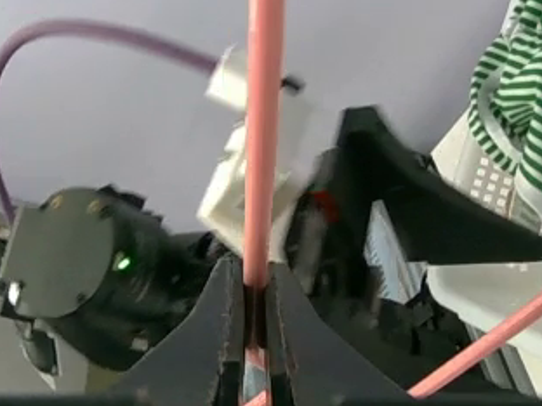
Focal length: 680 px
Question: Which sits further from the lens, the surface at [313, 269] or the surface at [315, 340]?
Answer: The surface at [313, 269].

Question: Estimate the camera's range to the surface at [350, 7].
Answer: ~75.9 cm.

Question: What depth would a depth sensor at the camera report for the surface at [40, 222]?
Answer: ~29.7 cm.

Question: What's the camera's distance to the surface at [96, 153]?
Answer: ~86.8 cm.

Question: What's the camera depth reading for the surface at [169, 386]?
Answer: ~7.7 cm.

Question: Would you say the surface at [462, 78] lies more than 40 cm from where the camera is?
Answer: Yes.

